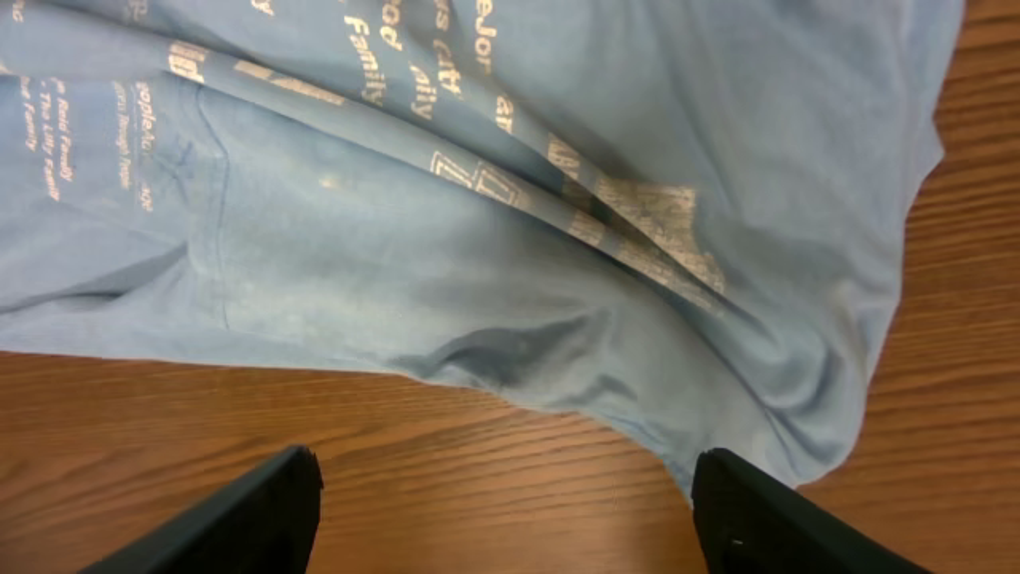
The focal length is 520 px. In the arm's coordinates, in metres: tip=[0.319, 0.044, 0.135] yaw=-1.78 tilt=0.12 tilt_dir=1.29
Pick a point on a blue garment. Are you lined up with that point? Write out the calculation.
Blue garment: pixel (547, 201)
Spot straight below the gripper: (545, 231)
Gap right in the picture ~ 0.000 m
Gap up in the picture ~ 0.014 m
Picture right, in the arm's axes = (cos(yaw), sin(yaw)) = (cos(-1.78), sin(-1.78)) = (-0.208, -0.978)
Picture up, in the arm's axes = (-sin(yaw), cos(yaw)) = (0.978, -0.208)
Move = gap right * picture right + gap up * picture up = 0.000 * (-0.208, -0.978) + 0.014 * (0.978, -0.208) = (0.014, -0.003) m
New position = tip + move = (0.319, 0.044) + (0.014, -0.003) = (0.333, 0.041) m
Length of the move = sqrt(0.014**2 + (-0.003)**2) = 0.014 m
Lined up (within 0.02 m)? 0.014 < 0.02, so yes
